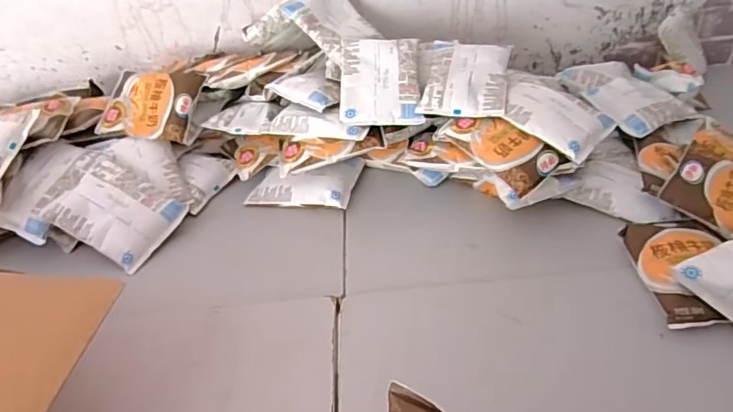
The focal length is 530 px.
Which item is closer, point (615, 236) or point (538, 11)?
point (615, 236)

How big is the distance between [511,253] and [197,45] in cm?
53.6

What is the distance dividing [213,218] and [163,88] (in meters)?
0.180

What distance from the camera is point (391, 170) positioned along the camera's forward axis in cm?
66.7

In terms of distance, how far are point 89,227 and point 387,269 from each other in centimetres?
33.4

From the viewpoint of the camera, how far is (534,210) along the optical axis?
1.921 feet

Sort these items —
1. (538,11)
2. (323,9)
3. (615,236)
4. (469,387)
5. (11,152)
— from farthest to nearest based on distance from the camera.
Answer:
(538,11) → (323,9) → (11,152) → (615,236) → (469,387)

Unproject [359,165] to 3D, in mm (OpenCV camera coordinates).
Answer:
(-9, -52, 673)

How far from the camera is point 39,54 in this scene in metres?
0.764

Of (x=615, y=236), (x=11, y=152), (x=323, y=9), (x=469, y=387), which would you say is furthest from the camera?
(x=323, y=9)

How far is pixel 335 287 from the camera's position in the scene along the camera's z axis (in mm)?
533

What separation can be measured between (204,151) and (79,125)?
0.492 feet

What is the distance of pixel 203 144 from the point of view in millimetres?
725

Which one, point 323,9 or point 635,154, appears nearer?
point 635,154

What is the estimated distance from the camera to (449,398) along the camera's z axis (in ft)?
1.430

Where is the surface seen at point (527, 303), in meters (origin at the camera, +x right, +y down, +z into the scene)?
(0.145, 0.087, 0.475)

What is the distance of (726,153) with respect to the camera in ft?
1.864

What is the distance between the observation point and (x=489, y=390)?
0.440 meters

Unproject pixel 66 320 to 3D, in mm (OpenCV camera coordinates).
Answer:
(-214, 81, 391)

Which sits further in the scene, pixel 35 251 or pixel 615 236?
pixel 35 251

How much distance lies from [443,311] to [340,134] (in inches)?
9.16

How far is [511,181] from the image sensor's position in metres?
0.535

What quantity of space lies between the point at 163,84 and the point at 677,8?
724 mm
